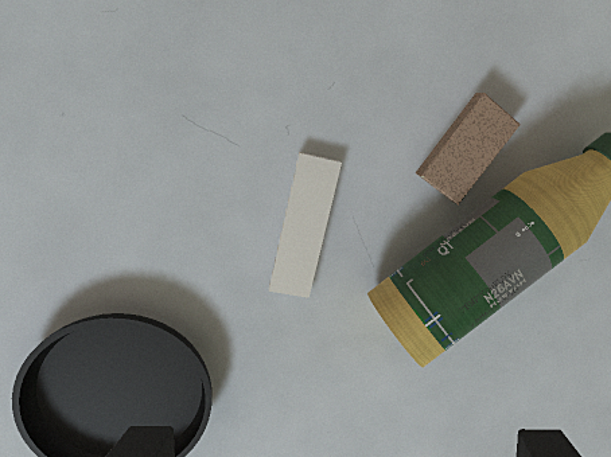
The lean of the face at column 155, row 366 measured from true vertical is 90 deg.
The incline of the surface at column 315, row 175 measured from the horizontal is 0 deg.
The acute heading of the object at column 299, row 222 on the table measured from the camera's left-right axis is 77 deg.
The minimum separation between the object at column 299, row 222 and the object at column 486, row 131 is 1.7 inches.
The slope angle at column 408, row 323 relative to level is 26 deg.
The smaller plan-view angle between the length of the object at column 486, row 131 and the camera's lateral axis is 54 deg.
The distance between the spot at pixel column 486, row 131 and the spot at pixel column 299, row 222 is 4.4 inches.
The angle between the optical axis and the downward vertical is 16 deg.
